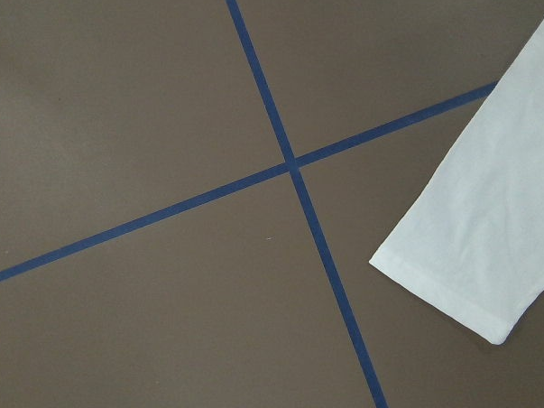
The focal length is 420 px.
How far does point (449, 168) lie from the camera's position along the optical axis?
0.388 metres

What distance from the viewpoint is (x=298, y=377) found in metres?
0.386

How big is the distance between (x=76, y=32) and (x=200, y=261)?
0.288 m

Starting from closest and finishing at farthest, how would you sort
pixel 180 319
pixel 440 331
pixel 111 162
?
pixel 440 331, pixel 180 319, pixel 111 162

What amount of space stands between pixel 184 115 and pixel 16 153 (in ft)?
0.624

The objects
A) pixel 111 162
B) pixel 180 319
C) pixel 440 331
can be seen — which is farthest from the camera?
pixel 111 162

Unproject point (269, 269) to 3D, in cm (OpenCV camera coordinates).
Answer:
(-0.3, 6.3, 40.1)

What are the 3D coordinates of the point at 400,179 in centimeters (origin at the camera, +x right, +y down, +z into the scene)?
(12.0, -2.3, 39.4)

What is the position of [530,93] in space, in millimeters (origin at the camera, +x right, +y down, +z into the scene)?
(238, -102, 386)

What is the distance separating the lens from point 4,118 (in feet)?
1.512

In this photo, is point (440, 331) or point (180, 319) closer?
point (440, 331)

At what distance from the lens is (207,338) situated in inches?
15.82

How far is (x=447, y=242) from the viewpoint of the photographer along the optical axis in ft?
1.248

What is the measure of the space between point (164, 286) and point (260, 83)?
0.224m

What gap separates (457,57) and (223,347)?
356 mm

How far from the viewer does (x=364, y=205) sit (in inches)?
15.58

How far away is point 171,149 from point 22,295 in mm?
216

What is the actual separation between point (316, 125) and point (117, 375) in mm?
313

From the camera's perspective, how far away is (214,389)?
39.6 cm

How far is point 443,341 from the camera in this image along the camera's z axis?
37.2cm

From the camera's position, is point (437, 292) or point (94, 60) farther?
point (94, 60)

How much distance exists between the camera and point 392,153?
0.398 metres

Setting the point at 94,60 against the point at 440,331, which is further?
the point at 94,60
